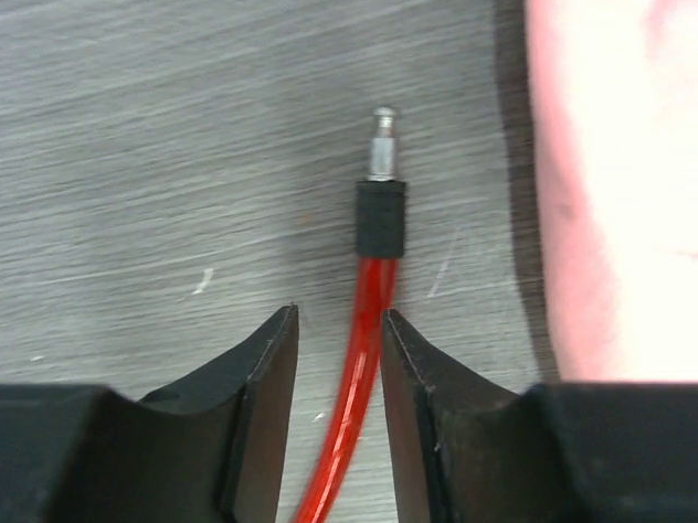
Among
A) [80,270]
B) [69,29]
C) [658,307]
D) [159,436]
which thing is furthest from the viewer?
[80,270]

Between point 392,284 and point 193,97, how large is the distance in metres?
0.097

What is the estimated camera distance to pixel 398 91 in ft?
0.474

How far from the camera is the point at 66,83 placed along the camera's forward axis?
0.509 feet

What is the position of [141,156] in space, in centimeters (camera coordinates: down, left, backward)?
(-3.9, 7.7, -15.9)

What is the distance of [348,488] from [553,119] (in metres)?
0.163

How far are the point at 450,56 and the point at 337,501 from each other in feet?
0.599

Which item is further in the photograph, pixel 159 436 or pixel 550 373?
pixel 550 373

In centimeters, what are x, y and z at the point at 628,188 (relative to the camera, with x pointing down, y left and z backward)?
(-2.0, -7.6, -11.8)

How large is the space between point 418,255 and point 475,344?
0.135 ft

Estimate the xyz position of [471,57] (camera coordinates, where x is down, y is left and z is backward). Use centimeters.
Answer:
(-6.6, -3.9, -14.0)

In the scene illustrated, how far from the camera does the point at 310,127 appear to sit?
0.493ft

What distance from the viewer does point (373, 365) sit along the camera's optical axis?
167mm

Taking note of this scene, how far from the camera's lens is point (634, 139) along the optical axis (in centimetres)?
11.6

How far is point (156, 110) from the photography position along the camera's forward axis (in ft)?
0.507

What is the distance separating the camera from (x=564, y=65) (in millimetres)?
118

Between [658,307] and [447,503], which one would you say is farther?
[658,307]

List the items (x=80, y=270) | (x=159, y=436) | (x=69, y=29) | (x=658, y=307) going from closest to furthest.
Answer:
1. (x=159, y=436)
2. (x=658, y=307)
3. (x=69, y=29)
4. (x=80, y=270)

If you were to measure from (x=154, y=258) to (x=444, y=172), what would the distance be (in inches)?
4.52

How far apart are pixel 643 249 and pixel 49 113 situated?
20.4cm

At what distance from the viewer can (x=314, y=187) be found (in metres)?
0.155

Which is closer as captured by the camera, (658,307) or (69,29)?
(658,307)

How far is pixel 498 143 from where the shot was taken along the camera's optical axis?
0.145 meters
